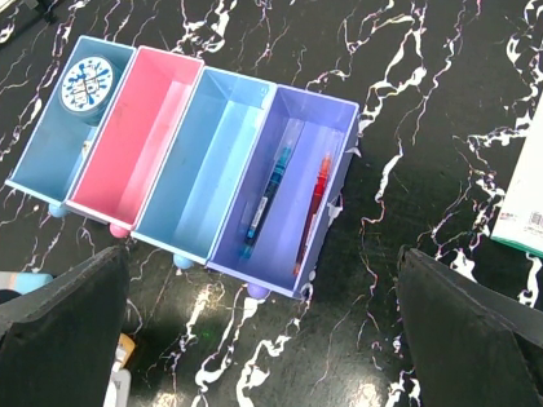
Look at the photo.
Where along the depth axis is the point at x=157, y=315, counting from the camera? Measure in millimeters.
Answer: 491 millimetres.
Where along the depth axis is the point at x=144, y=173, counting from the camera? Measure in millimeters.
Answer: 527 millimetres.
Where along the depth axis is the point at x=319, y=144, counting from the camera? Measure in millimeters.
Answer: 488 millimetres.
